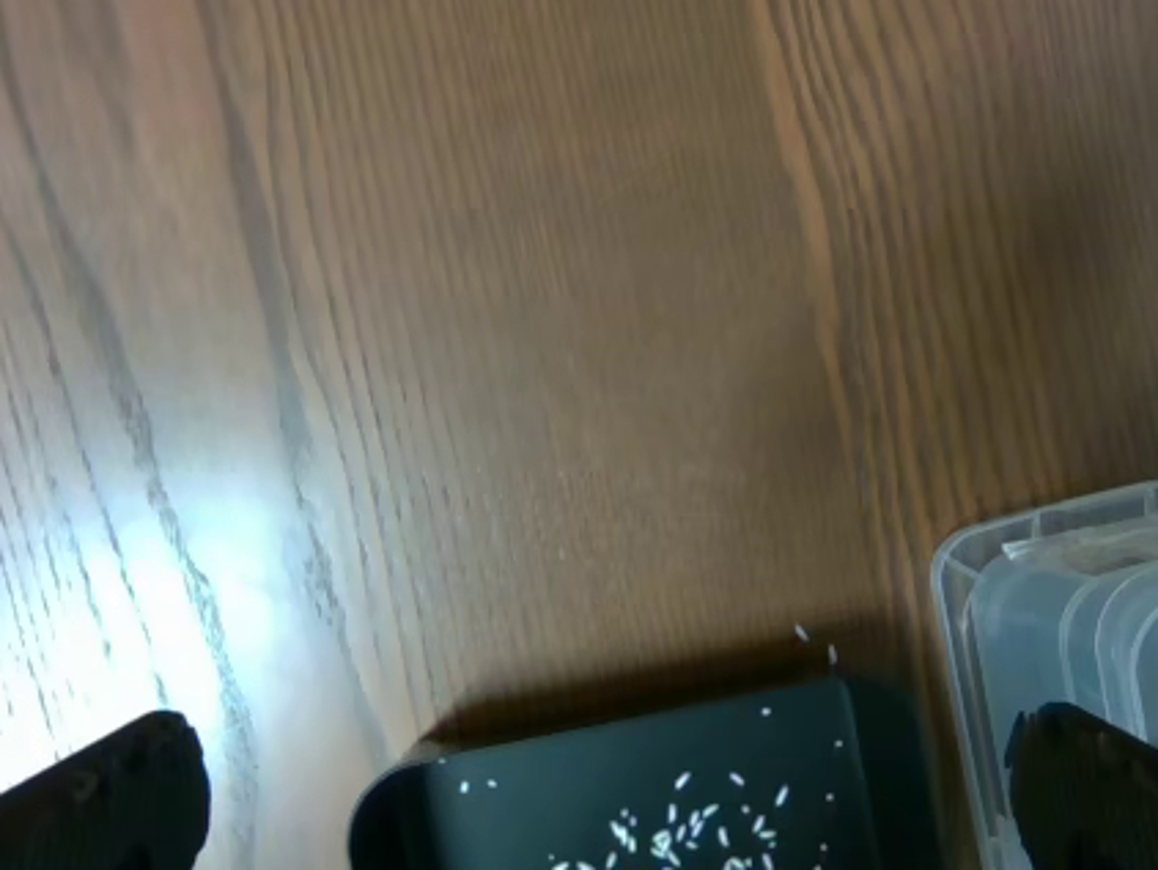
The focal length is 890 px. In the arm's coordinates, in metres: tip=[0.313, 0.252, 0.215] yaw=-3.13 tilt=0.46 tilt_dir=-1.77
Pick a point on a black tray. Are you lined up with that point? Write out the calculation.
Black tray: at (539, 824)
Spot straight below the gripper: (532, 531)
Error right in the image ~ 0.004 m
Error up in the image ~ -0.106 m
Image right, in the arm's axes = (cos(yaw), sin(yaw)) = (cos(-3.13), sin(-3.13)) = (-1.000, -0.012)
Image up, in the arm's axes = (-sin(yaw), cos(yaw)) = (0.012, -1.000)
Move = error right * image right + error up * image up = 0.004 * (-1.000, -0.012) + (-0.106) * (0.012, -1.000) = (-0.005, 0.106) m
Target = tip + move = (0.313, 0.252) + (-0.005, 0.106) = (0.308, 0.358) m
Length of the move = sqrt((-0.005)**2 + 0.106**2) = 0.106 m
Lined up (within 0.02 m)? 0.106 >= 0.02, so no
